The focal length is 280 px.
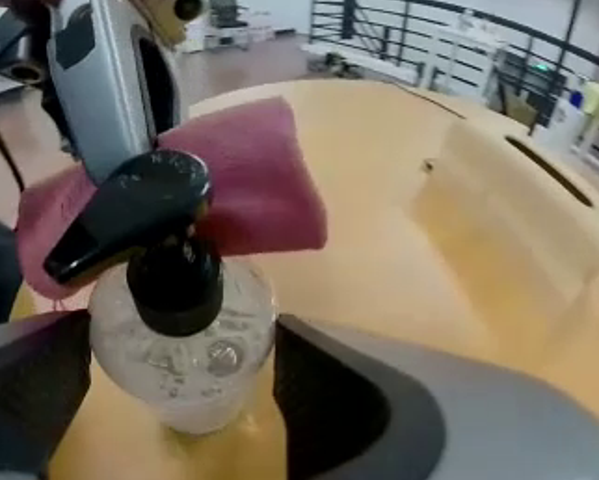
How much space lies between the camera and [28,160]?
1.384 m

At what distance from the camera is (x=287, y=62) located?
3.065 m

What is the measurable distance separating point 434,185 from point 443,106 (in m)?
0.328

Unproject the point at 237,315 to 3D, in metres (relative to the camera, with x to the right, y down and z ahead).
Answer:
(-0.019, 0.025, 0.092)

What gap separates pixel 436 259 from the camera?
29.5 centimetres

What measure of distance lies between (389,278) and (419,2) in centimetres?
362.1

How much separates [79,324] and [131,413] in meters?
0.134

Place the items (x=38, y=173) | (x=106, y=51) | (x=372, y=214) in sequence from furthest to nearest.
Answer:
(x=38, y=173)
(x=372, y=214)
(x=106, y=51)

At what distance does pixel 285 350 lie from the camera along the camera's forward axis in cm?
9.2

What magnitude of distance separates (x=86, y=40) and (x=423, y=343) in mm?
286

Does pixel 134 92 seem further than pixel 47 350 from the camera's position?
Yes

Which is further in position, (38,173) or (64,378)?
(38,173)

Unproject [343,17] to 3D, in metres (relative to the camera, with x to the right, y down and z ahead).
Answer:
(0.822, -2.874, 3.240)

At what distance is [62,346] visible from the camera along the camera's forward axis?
0.188 feet

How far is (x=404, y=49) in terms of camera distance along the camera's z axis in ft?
9.825

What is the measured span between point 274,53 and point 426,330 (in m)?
3.994

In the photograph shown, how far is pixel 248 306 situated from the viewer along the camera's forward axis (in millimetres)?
96

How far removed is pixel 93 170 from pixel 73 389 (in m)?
0.074

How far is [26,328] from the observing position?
5.0cm

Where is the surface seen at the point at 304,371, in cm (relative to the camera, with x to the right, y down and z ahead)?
(0.3, 3.7, 8.2)

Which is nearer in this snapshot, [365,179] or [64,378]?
[64,378]

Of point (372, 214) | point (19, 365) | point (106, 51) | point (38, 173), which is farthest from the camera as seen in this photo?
point (38, 173)

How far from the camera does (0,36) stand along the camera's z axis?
66 mm
